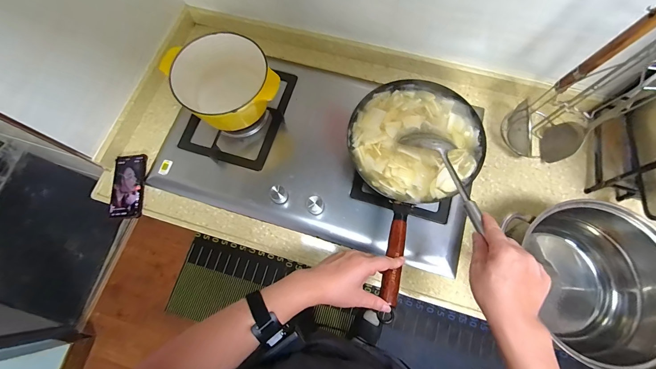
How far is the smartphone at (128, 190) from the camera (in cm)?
72.8
